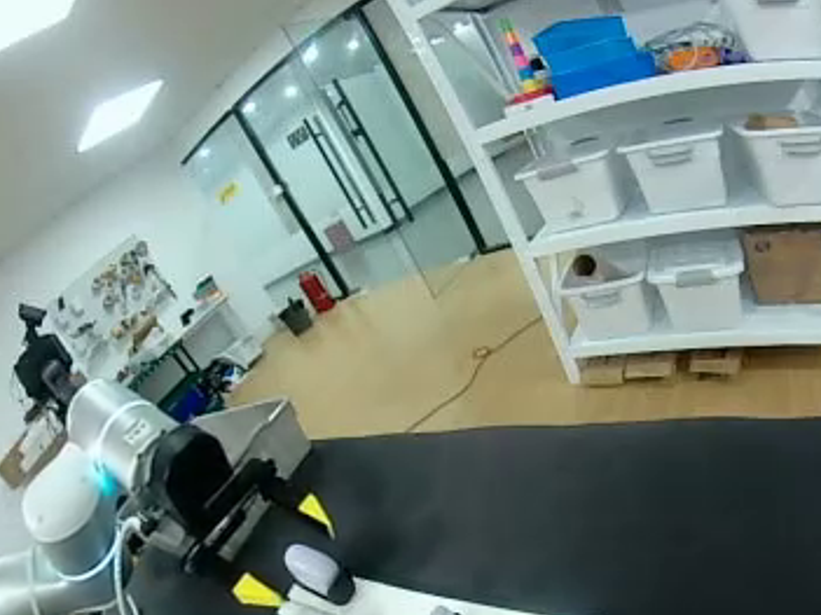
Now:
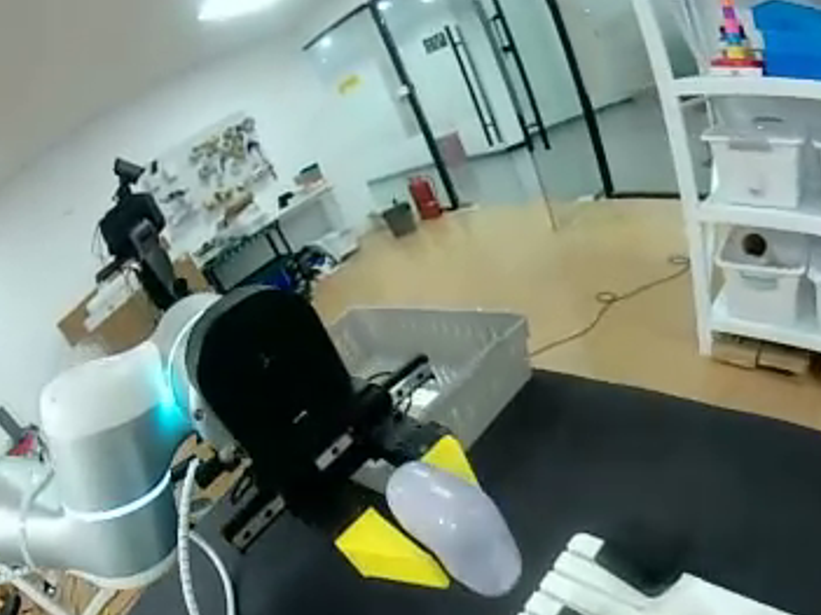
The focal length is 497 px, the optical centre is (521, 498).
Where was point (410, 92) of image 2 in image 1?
[284, 190]
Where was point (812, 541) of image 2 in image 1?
[489, 526]
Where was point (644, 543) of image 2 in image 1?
[355, 561]
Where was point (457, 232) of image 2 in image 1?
[350, 319]
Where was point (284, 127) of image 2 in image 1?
[175, 245]
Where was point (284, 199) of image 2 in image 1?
[186, 317]
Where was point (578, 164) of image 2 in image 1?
[450, 229]
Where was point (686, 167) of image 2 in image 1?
[508, 210]
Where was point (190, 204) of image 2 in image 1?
[99, 335]
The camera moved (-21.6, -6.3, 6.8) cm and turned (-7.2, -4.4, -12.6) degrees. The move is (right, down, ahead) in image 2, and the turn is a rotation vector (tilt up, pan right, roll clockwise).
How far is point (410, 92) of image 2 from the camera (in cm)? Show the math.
Match in image 1: (284, 190)
Lens distortion: too large to triangulate
Estimated depth ≈ 301.6 cm
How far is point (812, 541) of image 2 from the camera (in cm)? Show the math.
Match in image 1: (489, 526)
Lens distortion: too large to triangulate
Estimated depth ≈ 33.1 cm
